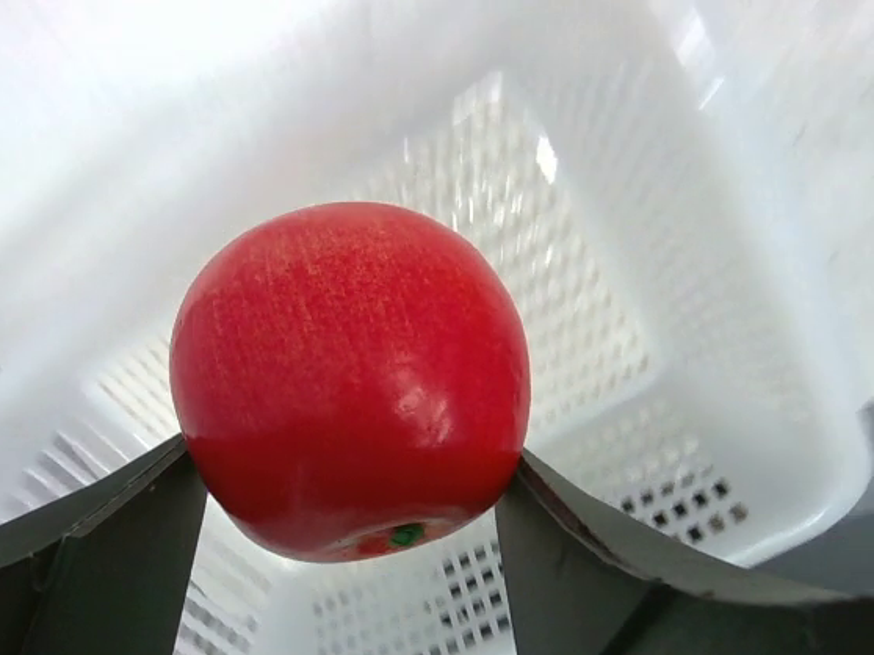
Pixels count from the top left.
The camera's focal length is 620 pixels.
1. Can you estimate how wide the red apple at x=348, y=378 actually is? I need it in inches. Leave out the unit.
2.7
